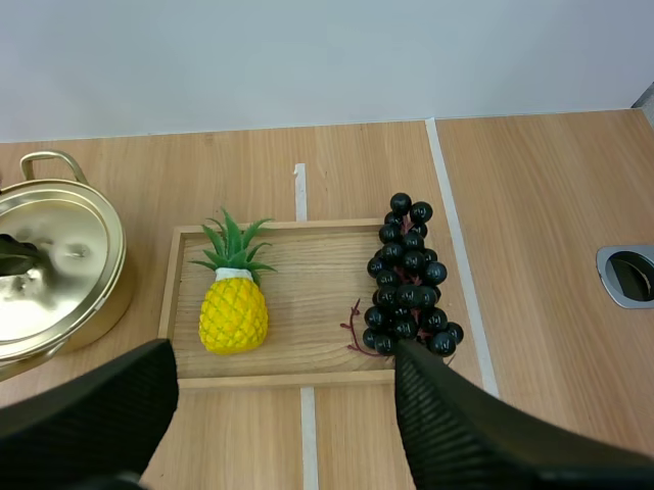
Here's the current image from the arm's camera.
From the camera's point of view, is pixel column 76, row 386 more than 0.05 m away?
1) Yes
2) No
1

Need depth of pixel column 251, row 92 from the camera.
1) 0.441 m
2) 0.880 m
1

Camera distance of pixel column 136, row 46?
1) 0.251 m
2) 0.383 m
2

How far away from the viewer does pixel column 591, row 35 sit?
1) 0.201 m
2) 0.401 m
2

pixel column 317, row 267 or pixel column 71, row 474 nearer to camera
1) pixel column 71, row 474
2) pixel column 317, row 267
1

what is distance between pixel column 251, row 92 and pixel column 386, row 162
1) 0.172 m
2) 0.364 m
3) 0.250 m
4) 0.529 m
1

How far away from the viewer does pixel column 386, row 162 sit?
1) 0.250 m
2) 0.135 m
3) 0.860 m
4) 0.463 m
4

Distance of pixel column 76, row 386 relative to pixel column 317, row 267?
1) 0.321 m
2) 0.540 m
1

